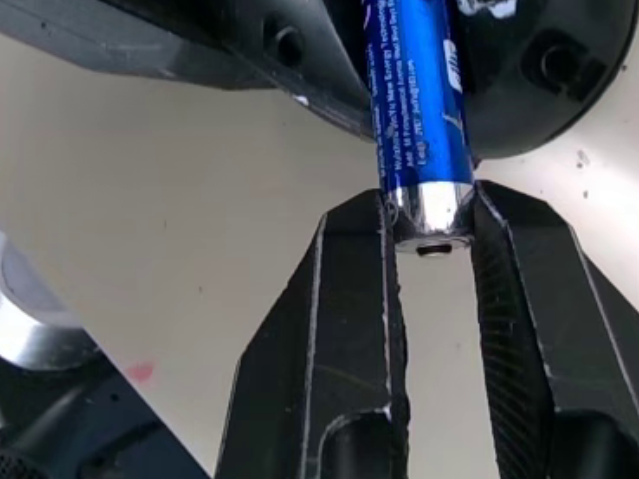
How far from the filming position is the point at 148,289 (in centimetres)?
16.8

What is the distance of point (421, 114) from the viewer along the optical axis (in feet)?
0.31

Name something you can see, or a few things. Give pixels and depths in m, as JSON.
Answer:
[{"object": "battery", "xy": [414, 76], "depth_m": 0.097}]

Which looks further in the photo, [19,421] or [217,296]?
[19,421]

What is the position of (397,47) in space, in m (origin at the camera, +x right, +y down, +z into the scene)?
(0.011, -0.028, 0.098)

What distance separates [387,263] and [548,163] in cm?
5.4

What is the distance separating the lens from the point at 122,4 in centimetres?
11.1

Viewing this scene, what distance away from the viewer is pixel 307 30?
0.10 metres

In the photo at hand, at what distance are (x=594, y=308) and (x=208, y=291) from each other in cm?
10.5

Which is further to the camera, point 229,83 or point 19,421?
point 19,421

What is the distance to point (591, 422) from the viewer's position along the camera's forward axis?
6.0 cm

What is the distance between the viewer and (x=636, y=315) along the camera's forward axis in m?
0.07

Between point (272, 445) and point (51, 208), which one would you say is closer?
point (272, 445)

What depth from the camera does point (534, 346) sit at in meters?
0.07

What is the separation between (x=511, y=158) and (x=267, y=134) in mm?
51

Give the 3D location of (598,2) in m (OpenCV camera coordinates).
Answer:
(0.042, -0.035, 0.097)

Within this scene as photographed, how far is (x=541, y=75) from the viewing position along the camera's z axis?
0.332ft

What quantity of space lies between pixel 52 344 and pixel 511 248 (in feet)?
1.03
